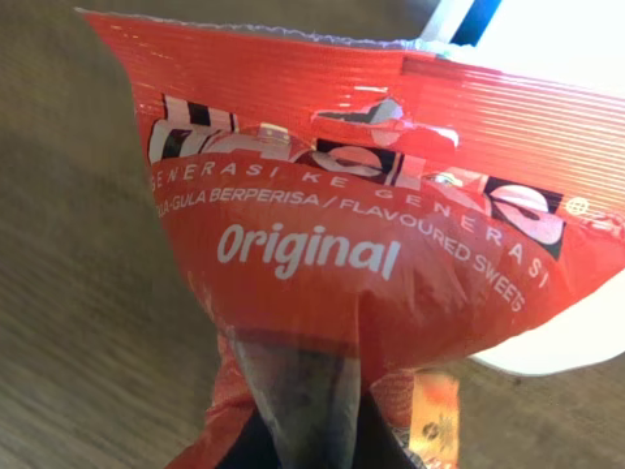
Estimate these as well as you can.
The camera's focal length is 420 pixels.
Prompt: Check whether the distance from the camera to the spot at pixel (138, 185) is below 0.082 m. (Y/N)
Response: N

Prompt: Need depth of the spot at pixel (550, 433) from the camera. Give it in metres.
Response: around 0.159 m

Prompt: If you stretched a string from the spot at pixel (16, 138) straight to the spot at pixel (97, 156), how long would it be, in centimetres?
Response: around 3.5 cm

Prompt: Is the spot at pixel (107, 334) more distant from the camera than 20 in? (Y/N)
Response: N

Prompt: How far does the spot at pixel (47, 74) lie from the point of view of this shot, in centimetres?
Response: around 18.5 cm

